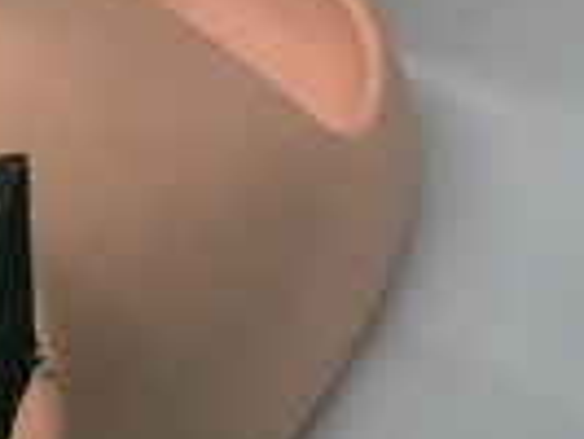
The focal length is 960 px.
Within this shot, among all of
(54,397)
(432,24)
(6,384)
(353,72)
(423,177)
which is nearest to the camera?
(6,384)

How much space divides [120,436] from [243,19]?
12.3 centimetres

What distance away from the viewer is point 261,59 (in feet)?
0.749

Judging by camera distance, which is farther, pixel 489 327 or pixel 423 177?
pixel 423 177

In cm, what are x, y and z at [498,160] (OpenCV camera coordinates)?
(4.9, -1.5, 23.2)

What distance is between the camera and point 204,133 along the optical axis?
161 mm

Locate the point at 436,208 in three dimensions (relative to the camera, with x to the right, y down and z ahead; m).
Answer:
(0.033, -0.003, 0.224)

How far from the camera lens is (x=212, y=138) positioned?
0.161 m

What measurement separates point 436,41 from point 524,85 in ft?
0.100

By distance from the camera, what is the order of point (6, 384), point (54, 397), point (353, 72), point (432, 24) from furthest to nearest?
point (432, 24)
point (353, 72)
point (54, 397)
point (6, 384)

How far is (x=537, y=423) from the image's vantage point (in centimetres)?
18.5

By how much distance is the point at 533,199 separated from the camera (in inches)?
8.74

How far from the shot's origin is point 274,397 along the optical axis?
167 mm

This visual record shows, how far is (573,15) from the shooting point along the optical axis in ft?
0.876

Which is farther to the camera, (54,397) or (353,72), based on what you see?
(353,72)

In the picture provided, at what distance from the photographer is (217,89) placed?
170 millimetres

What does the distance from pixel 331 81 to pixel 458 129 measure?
0.042 m

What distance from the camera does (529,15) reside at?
0.269m

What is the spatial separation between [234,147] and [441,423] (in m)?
0.067

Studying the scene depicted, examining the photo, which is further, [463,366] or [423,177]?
[423,177]

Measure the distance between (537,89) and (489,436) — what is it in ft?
0.330

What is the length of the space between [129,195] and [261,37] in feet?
0.312

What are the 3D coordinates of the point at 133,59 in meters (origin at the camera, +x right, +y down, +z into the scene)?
(-0.028, -0.028, 0.164)
